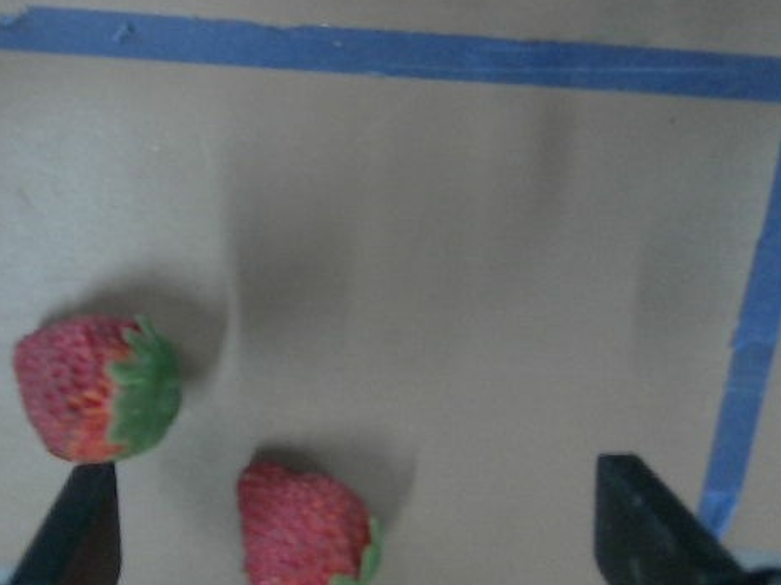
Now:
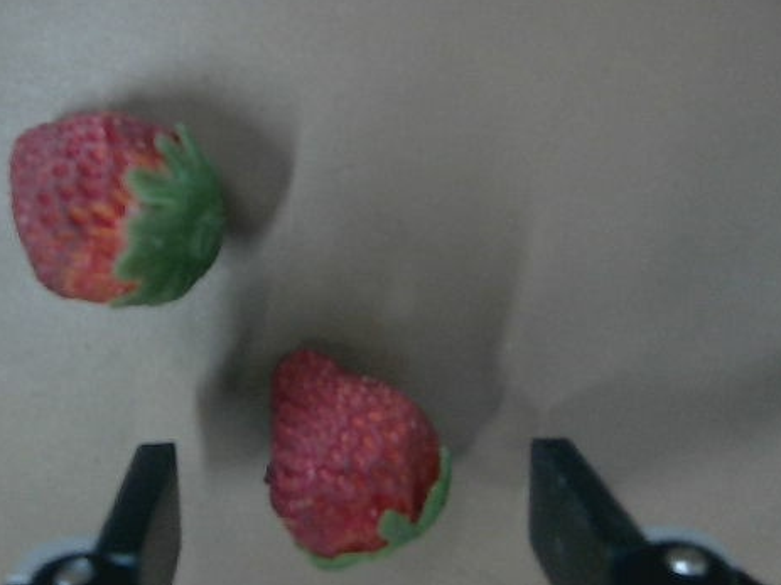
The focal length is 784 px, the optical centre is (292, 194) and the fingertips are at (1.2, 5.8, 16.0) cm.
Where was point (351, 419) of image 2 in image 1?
[299, 510]
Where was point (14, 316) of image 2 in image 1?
[26, 476]
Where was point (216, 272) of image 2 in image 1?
[181, 415]
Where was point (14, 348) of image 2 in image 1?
[29, 502]
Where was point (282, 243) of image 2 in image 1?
[227, 381]
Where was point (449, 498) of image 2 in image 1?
[383, 556]
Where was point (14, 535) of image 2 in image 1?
out of view
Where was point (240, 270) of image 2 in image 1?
[198, 407]
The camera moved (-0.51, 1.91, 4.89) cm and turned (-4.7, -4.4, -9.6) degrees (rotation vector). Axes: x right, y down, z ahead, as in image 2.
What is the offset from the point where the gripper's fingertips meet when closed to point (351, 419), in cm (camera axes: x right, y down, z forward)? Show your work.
Match in image 1: (299, 510)
Lens distortion: small
With the camera's turn undone = (299, 510) rotated by (4.7, 4.4, 9.6) degrees = (312, 440)
Parallax in x = 312 - 351 = -39 px
Pixels from centre = 312 - 292 = 20 px
Depth = (focal length * move right - pixels from centre * move ahead) / parallax = (784 * (-0.51) - 20 * 4.89) / (-39) = (-399.84 - 97.8) / (-39) = -497.64 / (-39) = 12.8 cm
Right of the camera = (x - centre x) * depth / focal length = (351 - 292) * 12.8 / 784 = 1.0 cm
Down from the camera = (y - centre y) * depth / focal length = (419 - 194) * 12.8 / 784 = 3.7 cm
Offset = (right, down, depth) - fingertips = (1.0, 3.7, 12.8) - (1.2, 5.8, 16.0) = (-0.2, -2.1, -3.2) cm
Would closing now pinch that exact spot? no
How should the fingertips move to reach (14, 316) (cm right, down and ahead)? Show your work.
Match in image 1: (26, 476)
Lens distortion: small
With the camera's turn undone = (26, 476) rotated by (4.7, 4.4, 9.6) degrees = (61, 359)
Parallax in x = 61 - 14 = 47 px
Pixels from centre = 61 - 292 = -231 px
Depth = (focal length * move right - pixels from centre * move ahead) / parallax = (784 * (-0.51) - (-231) * 4.89) / 47 = (-399.84 - (-1129.59)) / 47 = 729.75 / 47 = 15.5 cm
Right of the camera = (x - centre x) * depth / focal length = (14 - 292) * 15.5 / 784 = -5.5 cm
Down from the camera = (y - centre y) * depth / focal length = (316 - 194) * 15.5 / 784 = 2.4 cm
Offset = (right, down, depth) - fingertips = (-5.5, 2.4, 15.5) - (1.2, 5.8, 16.0) = (-6.7, -3.4, -0.5) cm
Would closing now pinch that exact spot? no
